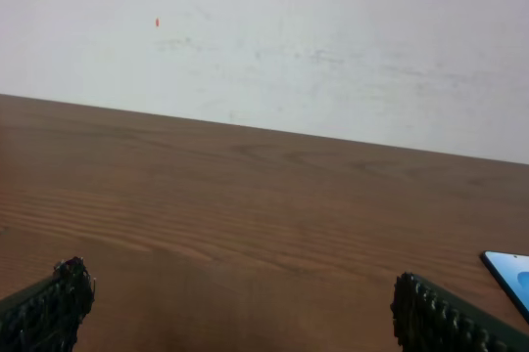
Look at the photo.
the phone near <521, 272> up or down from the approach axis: Down
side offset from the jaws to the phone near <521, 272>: Right 30.2cm
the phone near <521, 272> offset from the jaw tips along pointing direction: 18.9cm
